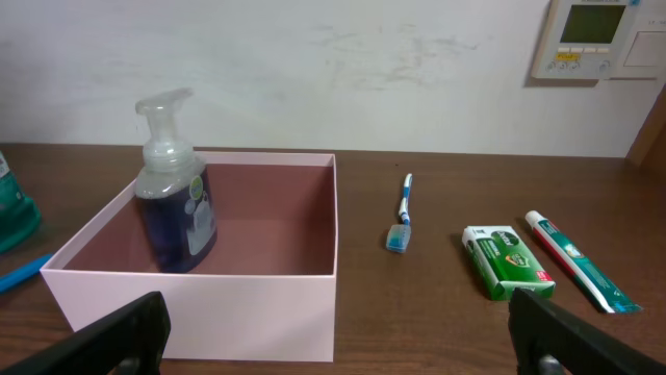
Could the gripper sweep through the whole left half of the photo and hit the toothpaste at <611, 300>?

No

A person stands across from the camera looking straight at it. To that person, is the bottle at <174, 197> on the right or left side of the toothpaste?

Right

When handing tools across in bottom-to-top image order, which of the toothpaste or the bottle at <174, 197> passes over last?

The bottle

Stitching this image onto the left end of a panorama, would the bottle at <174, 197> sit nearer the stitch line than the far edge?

No

